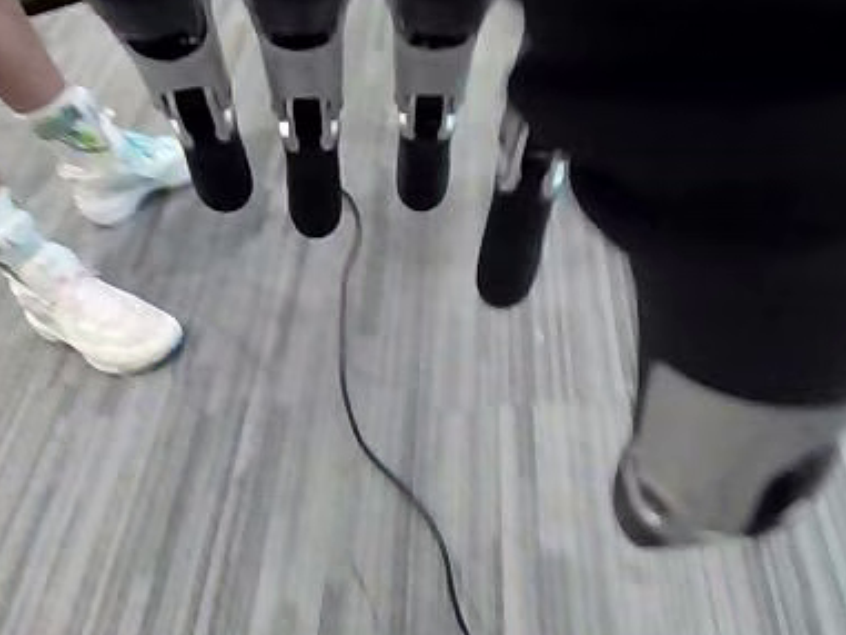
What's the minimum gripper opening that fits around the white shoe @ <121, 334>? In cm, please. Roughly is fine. 9cm.
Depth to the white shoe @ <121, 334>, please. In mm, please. 859mm.
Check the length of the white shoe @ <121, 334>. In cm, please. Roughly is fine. 22cm.
